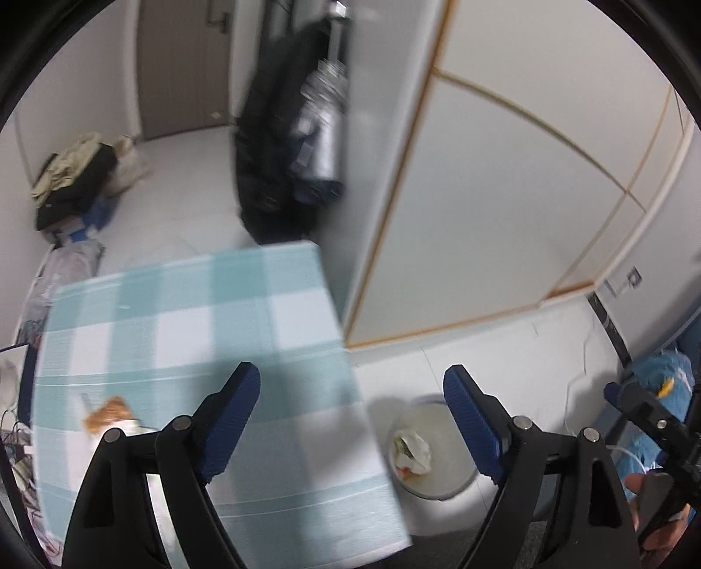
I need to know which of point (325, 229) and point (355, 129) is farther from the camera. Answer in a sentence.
Comparing how far point (325, 229) and point (355, 129) are from the camera, the farther is point (325, 229).
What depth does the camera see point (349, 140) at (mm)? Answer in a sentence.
Relative to the camera, point (349, 140) sits at a depth of 294 mm.
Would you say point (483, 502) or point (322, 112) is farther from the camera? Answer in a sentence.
Comparing how far point (483, 502) and point (322, 112) are from the camera, the farther is point (483, 502).
